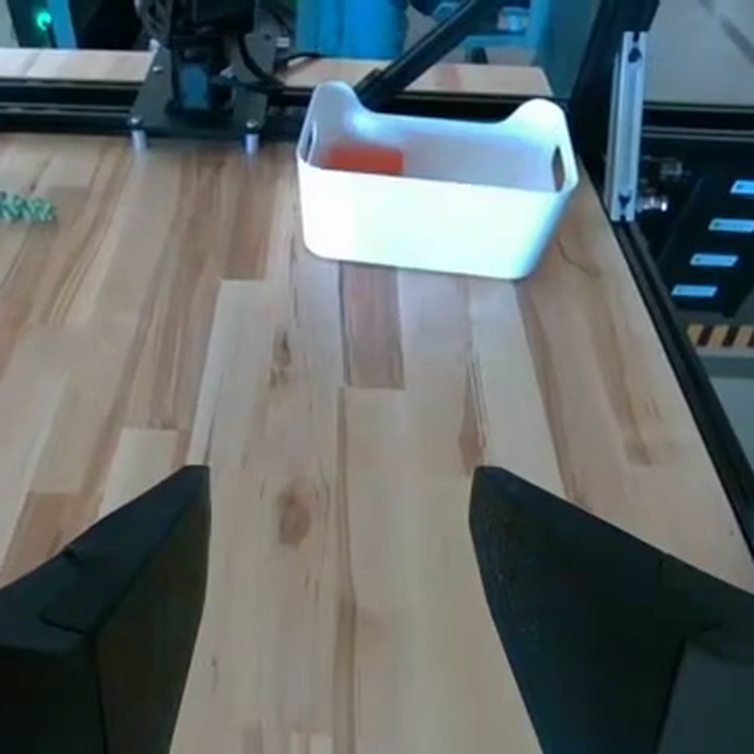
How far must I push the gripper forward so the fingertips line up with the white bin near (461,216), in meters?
0.391 meters.
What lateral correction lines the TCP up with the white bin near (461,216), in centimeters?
Right: 10.8 centimeters.
